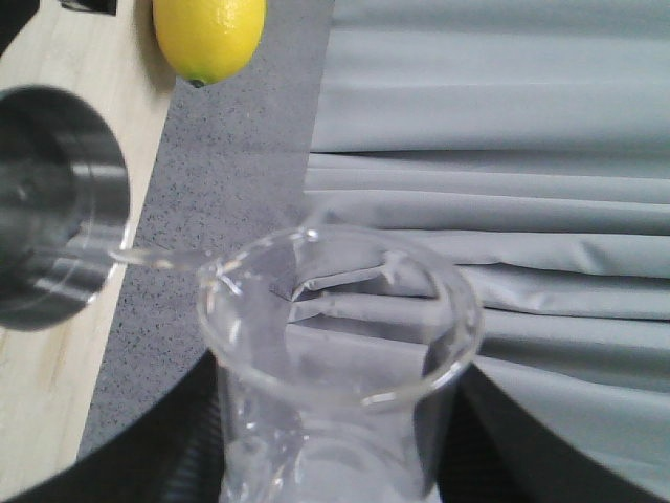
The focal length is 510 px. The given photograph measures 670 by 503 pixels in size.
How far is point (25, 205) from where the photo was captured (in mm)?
111

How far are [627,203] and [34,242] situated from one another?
23.73 inches

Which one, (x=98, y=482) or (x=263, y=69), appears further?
(x=263, y=69)

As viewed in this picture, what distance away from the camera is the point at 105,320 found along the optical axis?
0.967 ft

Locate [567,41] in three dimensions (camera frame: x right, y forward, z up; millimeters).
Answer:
(304, 686, 264)

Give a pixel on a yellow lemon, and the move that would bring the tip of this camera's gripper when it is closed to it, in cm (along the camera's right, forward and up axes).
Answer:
(207, 37), offset (-7.4, 17.0, 14.5)

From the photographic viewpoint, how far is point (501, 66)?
678 mm

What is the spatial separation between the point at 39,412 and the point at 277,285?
21.3 cm

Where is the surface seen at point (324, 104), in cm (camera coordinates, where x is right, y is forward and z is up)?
(-2.0, 70.1, 18.6)

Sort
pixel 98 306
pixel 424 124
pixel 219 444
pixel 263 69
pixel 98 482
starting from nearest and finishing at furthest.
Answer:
1. pixel 98 482
2. pixel 219 444
3. pixel 98 306
4. pixel 263 69
5. pixel 424 124

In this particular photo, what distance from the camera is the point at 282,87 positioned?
22.36 inches

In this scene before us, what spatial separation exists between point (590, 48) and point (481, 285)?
35.9 centimetres

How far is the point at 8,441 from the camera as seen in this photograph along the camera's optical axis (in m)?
0.237

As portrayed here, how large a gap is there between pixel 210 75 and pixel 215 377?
0.249 metres

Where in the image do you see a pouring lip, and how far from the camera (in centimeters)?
(340,345), 13.6 centimeters

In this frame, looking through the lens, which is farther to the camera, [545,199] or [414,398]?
[545,199]

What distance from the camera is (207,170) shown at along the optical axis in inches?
16.92

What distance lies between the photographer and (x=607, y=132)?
0.612 metres

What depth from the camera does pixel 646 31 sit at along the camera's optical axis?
66.6 cm
